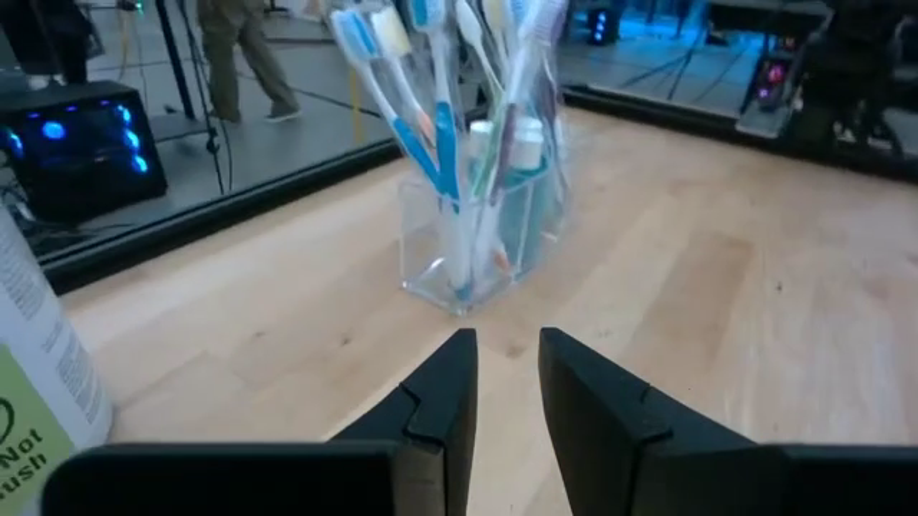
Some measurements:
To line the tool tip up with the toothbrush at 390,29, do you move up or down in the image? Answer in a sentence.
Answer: It has to go up to point at the toothbrush at 390,29.
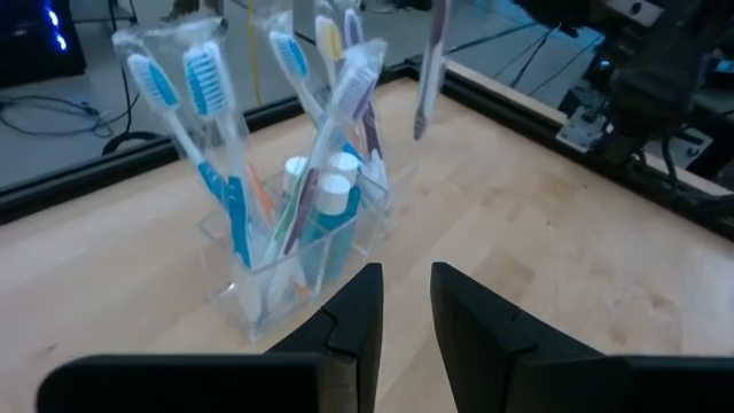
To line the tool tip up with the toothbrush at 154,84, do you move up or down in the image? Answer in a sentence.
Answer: It has to go up to point at the toothbrush at 154,84.
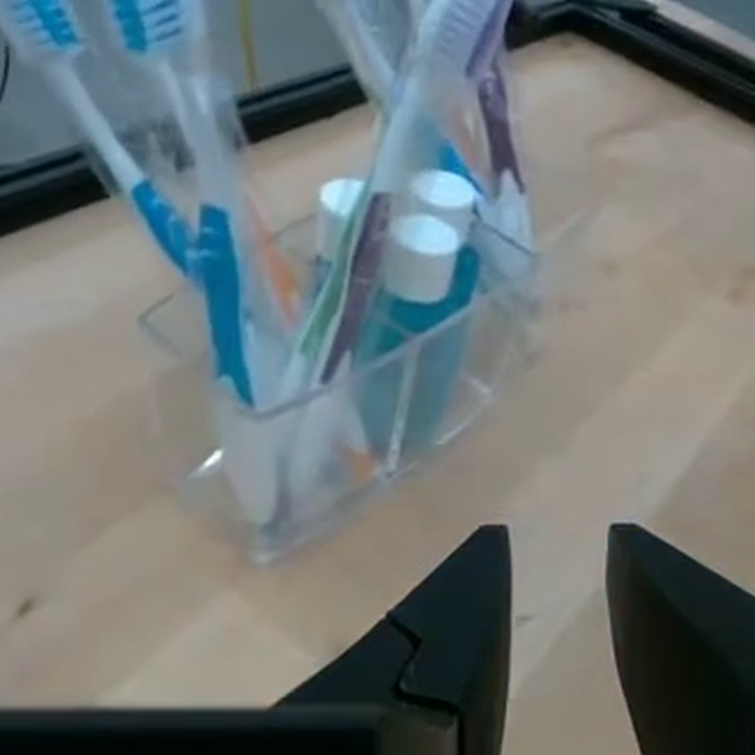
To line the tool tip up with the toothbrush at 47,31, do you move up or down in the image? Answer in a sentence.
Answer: It has to go up to point at the toothbrush at 47,31.
